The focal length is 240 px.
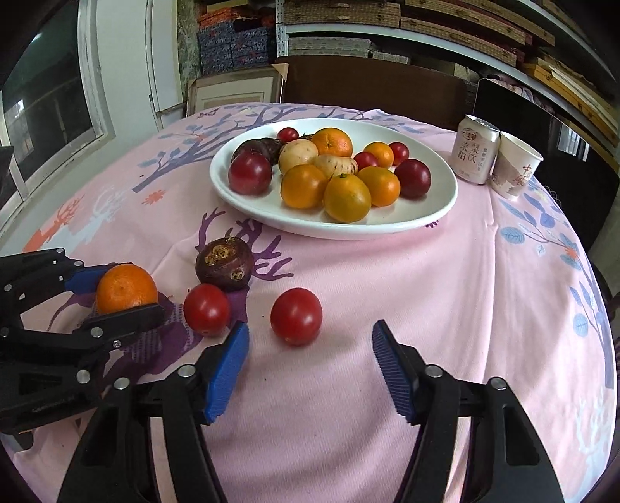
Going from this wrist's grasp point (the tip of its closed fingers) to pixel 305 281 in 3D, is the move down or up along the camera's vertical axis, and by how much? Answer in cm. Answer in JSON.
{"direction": "up", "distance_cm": 2.5}

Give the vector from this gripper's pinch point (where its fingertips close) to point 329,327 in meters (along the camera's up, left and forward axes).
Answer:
(-0.001, -0.010, 0.010)

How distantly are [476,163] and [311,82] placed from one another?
0.97 m

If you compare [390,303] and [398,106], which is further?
[398,106]

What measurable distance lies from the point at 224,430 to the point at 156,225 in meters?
0.19

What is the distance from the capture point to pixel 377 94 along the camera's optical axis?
2.668 feet

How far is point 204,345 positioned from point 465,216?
0.26 meters

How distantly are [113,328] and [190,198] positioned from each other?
17.2 centimetres

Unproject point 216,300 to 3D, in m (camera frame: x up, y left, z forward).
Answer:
(-0.020, 0.053, 0.125)

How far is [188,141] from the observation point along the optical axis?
0.35 metres

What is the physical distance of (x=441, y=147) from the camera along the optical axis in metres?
0.33

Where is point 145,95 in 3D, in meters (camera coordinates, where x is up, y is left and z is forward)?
(0.926, 0.911, 0.821)

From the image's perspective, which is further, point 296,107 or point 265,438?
point 296,107

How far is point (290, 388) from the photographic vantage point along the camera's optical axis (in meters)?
0.12

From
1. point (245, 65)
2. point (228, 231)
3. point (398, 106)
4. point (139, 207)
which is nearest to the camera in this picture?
point (228, 231)

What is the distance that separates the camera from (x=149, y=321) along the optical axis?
11.2cm

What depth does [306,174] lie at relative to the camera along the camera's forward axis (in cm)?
17.7

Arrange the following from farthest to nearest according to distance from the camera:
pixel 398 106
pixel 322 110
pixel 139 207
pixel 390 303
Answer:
pixel 398 106 > pixel 322 110 > pixel 139 207 > pixel 390 303

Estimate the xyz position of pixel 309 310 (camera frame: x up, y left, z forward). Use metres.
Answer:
(-0.024, 0.001, 0.123)

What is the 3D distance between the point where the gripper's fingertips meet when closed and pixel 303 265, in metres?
0.05

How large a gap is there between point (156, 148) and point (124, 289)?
1.247ft

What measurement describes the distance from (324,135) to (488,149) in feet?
0.71

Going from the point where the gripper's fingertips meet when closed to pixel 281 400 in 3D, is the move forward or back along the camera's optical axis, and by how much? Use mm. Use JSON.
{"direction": "back", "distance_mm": 18}

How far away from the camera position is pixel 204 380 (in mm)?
73

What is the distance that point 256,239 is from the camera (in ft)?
0.60

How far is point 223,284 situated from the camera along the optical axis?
0.14 metres

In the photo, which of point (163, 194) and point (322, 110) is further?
point (322, 110)
